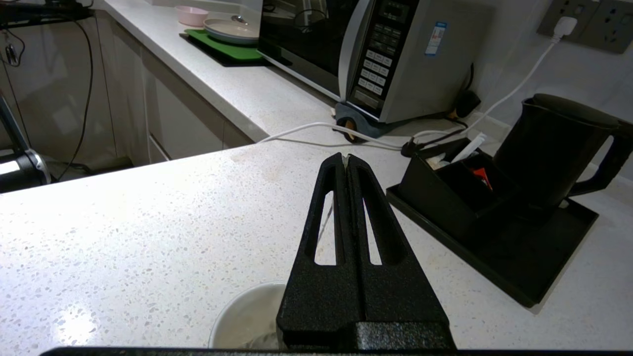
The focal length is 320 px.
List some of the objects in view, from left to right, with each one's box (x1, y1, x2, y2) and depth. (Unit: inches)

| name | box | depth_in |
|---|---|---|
| pink bowl | [175, 5, 209, 27] | 44.4 |
| green cutting board | [185, 29, 263, 61] | 36.4 |
| white plate | [204, 19, 259, 44] | 38.9 |
| white bowl | [209, 282, 286, 349] | 8.9 |
| microwave oven | [258, 0, 494, 123] | 24.8 |
| white charging cable | [260, 16, 578, 150] | 26.9 |
| black tray | [386, 185, 598, 308] | 17.9 |
| black storage box | [398, 138, 520, 246] | 16.6 |
| black electric kettle | [494, 94, 633, 210] | 19.1 |
| white plug | [551, 16, 578, 44] | 26.9 |

